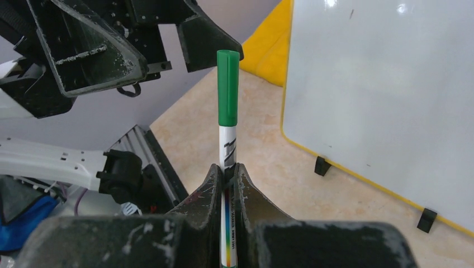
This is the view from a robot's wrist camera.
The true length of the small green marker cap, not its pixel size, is 40 mm.
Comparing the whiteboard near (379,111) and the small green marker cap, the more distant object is the whiteboard.
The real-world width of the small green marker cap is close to 10 mm.
